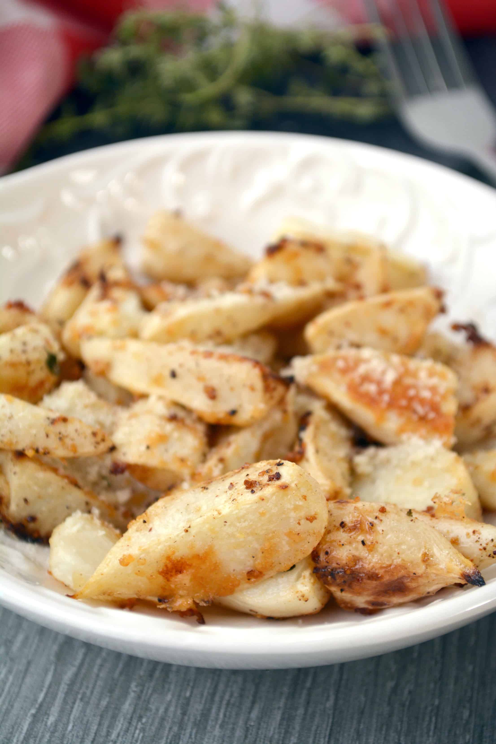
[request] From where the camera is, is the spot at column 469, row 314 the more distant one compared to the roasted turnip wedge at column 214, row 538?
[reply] yes
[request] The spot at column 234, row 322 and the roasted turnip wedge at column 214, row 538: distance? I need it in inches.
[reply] My estimate is 3.0 inches.
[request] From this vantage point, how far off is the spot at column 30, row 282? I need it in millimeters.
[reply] It's about 336 millimeters away.
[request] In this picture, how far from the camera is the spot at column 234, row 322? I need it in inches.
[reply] 11.6 inches from the camera.
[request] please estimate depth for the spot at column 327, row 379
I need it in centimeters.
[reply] I'd say 28.2 centimeters.
